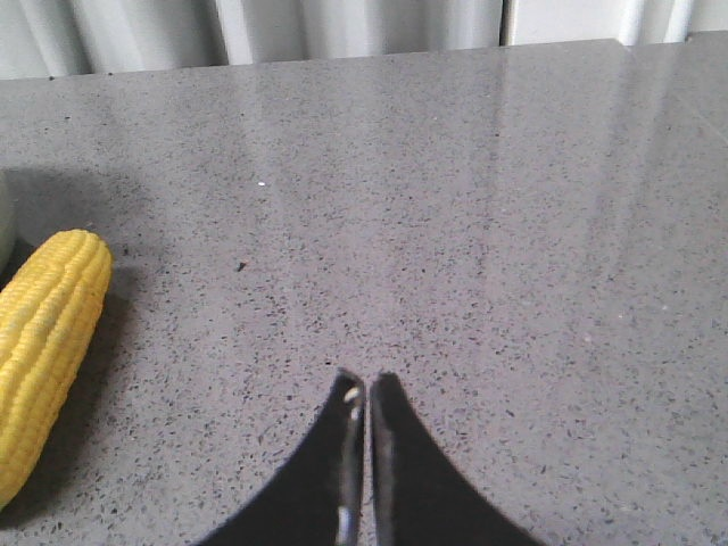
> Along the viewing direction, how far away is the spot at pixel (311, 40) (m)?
About 0.633m.
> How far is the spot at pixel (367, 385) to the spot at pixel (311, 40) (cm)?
About 59.8cm.
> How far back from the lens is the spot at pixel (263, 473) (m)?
About 0.235m.
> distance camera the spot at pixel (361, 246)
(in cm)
About 35.3cm.
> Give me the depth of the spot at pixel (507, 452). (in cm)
About 23.7cm.
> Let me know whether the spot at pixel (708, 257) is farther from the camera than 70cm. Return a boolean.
False
